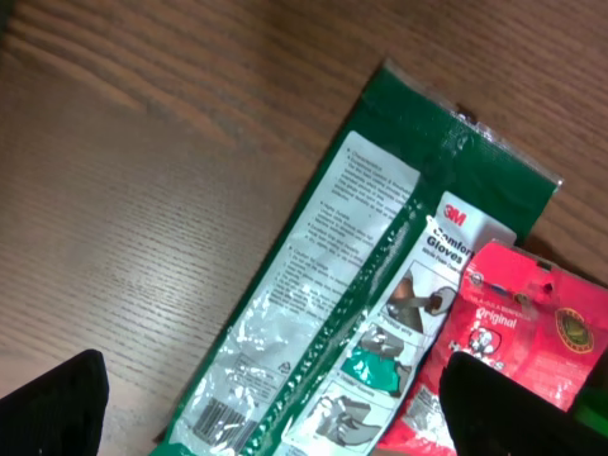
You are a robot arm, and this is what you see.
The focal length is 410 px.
> Which direction should the gripper move sideways to give the packet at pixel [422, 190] a wide berth?
left
> Is the packet positioned on the right or on the left of the barcode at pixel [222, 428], as seen in the image?
right
> In this view, are the fingertips located to the left of the red snack bag at pixel [535, 321]? (Y/N)
Y
> Vertically in the frame, which direction is the barcode from the packet: down or up?
down
